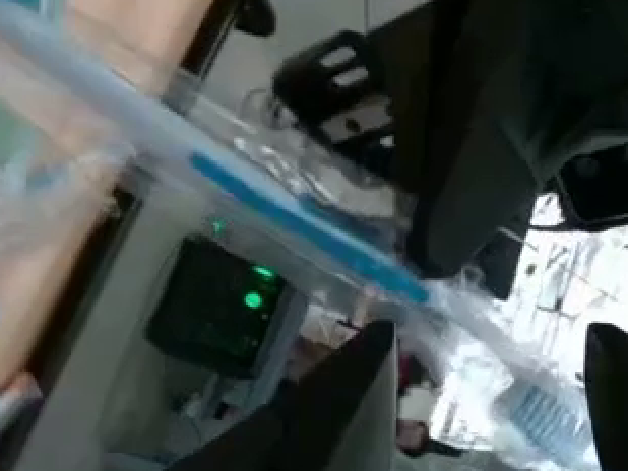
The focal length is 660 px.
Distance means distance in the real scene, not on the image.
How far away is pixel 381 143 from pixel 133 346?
293.9cm

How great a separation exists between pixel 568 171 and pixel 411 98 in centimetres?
8.9

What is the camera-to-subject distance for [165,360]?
3425 mm

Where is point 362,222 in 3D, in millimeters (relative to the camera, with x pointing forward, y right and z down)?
(152, 12, -3)

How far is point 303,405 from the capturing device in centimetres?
7.5

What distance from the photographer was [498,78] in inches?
5.76

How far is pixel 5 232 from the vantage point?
46.0 cm

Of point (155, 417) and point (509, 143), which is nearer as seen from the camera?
point (509, 143)

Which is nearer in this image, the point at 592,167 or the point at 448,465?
the point at 592,167

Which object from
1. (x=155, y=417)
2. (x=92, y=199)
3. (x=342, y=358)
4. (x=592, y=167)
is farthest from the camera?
(x=155, y=417)

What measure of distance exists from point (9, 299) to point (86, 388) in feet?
7.927

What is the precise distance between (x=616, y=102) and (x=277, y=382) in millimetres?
3101

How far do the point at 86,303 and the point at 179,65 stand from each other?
0.215 m

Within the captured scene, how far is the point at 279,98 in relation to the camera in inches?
9.34

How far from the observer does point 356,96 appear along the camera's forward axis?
231 millimetres

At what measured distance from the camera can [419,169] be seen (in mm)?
152

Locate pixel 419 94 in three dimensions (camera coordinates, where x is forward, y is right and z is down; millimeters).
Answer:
(161, 26, -35)

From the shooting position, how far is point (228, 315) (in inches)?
121.92

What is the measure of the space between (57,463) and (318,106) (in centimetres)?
280.4

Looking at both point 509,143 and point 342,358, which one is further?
point 509,143

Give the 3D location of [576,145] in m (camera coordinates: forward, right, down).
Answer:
(0.159, 0.066, -0.023)

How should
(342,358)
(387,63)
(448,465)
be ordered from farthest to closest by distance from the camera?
(448,465) > (387,63) > (342,358)

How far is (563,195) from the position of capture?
0.227 meters
